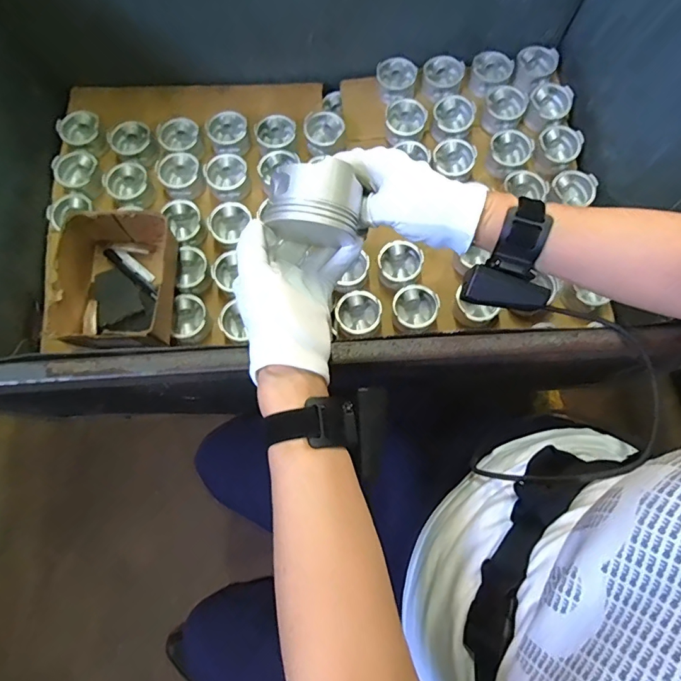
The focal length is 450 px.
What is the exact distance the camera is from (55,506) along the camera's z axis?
1115 mm

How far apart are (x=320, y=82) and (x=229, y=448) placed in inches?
30.68

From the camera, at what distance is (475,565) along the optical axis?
33.3cm

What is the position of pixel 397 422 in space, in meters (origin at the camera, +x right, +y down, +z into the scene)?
(0.060, 0.087, 0.472)

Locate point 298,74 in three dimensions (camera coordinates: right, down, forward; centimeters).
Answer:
(-8.7, -55.4, 93.3)

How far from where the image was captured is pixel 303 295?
372mm

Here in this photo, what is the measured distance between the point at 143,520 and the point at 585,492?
0.928m

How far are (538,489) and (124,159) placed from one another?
2.943ft

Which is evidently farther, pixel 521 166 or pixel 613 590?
pixel 521 166

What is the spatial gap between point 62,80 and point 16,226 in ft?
1.003

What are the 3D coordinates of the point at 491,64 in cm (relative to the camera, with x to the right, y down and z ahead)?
(29.9, -54.7, 88.6)

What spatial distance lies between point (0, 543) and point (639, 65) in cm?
156.6

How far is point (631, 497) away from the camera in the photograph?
209 mm

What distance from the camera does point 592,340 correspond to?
386 mm

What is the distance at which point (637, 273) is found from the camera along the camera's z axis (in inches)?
14.01

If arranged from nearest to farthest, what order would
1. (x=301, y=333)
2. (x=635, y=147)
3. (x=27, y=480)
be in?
(x=301, y=333)
(x=635, y=147)
(x=27, y=480)

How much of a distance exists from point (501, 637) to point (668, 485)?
0.158m

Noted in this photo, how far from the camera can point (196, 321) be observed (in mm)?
806

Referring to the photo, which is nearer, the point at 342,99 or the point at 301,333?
the point at 301,333

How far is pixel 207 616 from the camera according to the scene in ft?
1.860

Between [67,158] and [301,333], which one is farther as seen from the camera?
[67,158]

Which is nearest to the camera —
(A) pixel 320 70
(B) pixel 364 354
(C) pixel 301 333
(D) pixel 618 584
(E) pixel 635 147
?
(D) pixel 618 584

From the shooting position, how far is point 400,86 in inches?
35.75
